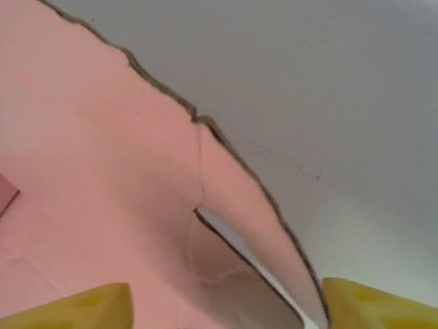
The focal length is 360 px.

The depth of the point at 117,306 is 3.2 inches.
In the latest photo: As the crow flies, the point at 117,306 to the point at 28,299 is 6.8 inches.
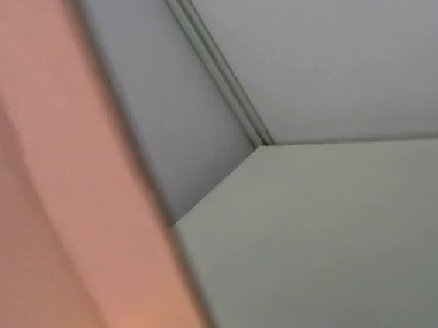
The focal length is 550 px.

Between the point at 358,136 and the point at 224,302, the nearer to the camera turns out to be the point at 224,302.
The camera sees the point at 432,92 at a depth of 24.3 inches.
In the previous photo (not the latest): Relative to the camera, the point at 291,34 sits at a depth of 8.7 inches.
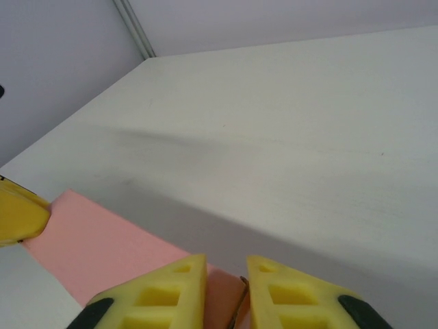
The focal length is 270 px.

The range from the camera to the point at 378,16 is 15.7 inches.
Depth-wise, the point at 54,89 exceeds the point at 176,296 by 21.0 inches.
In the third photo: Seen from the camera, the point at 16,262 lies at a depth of 11.7 inches.
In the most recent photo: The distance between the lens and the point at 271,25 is 19.9 inches.
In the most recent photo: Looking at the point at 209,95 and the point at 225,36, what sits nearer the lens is the point at 209,95.
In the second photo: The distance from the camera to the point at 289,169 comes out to 31.1 inches.
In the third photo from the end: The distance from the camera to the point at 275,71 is 8.6 inches.
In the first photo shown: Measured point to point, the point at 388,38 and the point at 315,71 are 1.8 inches apart.
